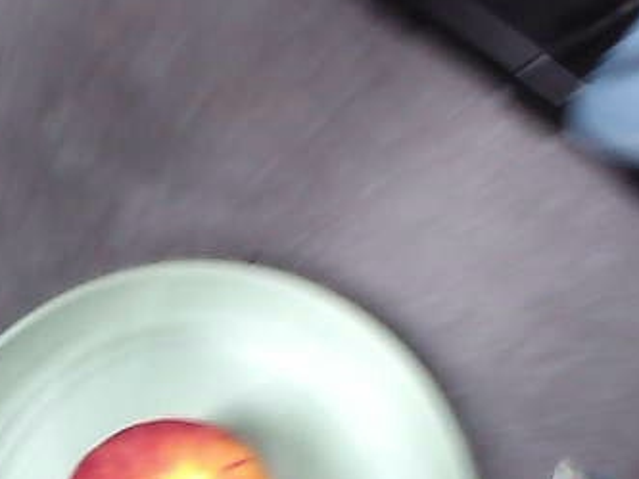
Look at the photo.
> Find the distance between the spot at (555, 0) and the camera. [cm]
Close to 35.8 centimetres.
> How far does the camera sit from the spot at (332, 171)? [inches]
14.1 inches, roughly.
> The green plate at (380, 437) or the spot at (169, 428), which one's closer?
Looks like the spot at (169, 428).
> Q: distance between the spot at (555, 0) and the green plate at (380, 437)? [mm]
roughly 186 millimetres
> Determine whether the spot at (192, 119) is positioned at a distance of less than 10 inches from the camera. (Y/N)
N
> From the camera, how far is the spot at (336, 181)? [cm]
35.6 centimetres, roughly.
